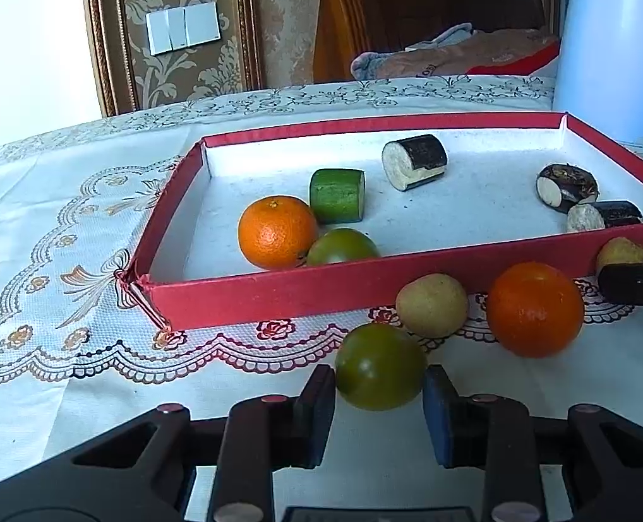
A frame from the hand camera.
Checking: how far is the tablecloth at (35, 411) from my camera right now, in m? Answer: 0.181 m
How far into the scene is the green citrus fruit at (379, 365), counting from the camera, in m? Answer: 0.147 m
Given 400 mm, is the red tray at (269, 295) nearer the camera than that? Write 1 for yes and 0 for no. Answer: 1
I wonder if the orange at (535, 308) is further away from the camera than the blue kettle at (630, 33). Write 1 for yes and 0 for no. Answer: 0
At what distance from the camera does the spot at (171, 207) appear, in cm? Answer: 28.5 cm
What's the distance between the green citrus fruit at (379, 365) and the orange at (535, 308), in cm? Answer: 7.5 cm
